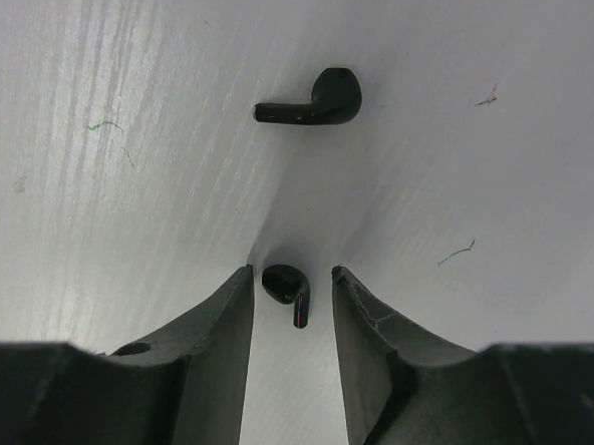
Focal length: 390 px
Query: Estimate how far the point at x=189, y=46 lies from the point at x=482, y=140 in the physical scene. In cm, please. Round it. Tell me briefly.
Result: I'd say 10 centimeters.
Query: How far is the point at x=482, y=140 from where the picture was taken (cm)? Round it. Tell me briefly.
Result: The depth is 13 centimeters.
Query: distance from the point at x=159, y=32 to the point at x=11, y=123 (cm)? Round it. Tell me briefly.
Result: The distance is about 6 centimeters.
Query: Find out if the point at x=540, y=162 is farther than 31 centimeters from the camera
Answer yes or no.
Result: No.
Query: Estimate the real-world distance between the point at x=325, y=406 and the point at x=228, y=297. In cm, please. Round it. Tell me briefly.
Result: Straight line: 11 centimeters.
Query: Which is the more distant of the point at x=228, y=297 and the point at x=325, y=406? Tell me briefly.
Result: Probably the point at x=325, y=406.
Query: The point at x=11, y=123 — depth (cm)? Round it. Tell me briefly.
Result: Approximately 12 centimeters.
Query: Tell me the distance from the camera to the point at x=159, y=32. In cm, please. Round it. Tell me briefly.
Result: Approximately 11 centimeters.
